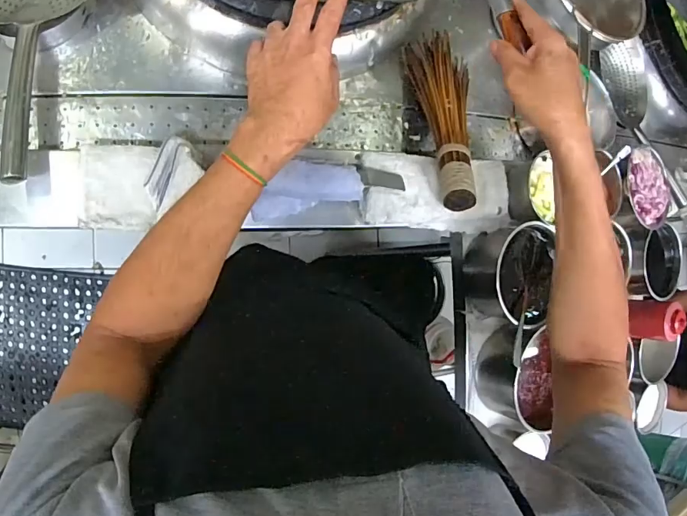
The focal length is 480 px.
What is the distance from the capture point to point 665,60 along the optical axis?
0.83m

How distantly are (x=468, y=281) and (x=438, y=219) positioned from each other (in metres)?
0.13

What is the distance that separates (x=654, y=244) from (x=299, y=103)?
82.3 cm

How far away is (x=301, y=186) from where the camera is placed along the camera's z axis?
564 millimetres

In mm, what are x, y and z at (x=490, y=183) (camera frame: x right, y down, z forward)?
(221, -107, 678)

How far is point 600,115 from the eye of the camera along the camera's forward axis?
2.504ft

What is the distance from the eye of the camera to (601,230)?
0.38 meters

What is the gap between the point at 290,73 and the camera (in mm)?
400

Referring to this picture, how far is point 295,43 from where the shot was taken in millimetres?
401

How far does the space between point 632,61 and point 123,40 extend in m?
1.01

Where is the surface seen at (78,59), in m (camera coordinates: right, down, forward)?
(-0.363, -0.266, 0.538)

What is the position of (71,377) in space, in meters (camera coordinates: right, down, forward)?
(-0.201, 0.096, 0.309)

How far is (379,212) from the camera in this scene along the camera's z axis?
0.62 metres

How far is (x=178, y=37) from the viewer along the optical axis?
23.33 inches

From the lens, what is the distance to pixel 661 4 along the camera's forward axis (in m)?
0.77
